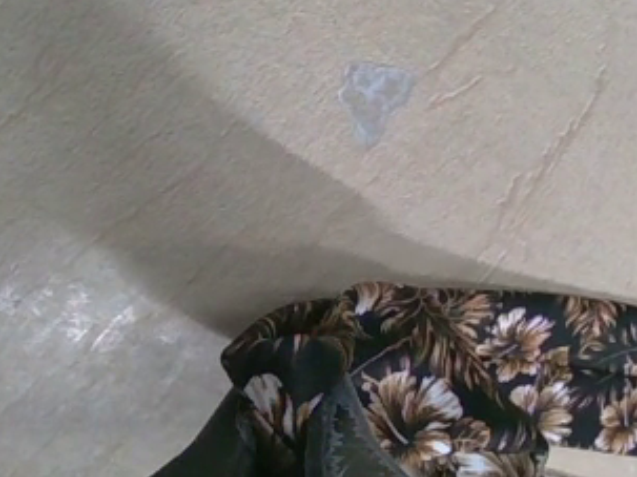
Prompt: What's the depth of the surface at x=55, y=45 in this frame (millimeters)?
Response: 154 millimeters

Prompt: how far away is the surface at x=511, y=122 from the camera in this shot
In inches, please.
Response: 8.0 inches

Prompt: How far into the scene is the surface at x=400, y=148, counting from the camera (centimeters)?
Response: 19.3 centimeters

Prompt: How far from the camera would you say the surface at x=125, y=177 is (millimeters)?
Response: 168 millimeters

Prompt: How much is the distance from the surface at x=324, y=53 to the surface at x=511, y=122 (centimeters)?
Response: 5.1 centimeters

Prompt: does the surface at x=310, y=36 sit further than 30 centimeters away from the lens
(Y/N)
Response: N

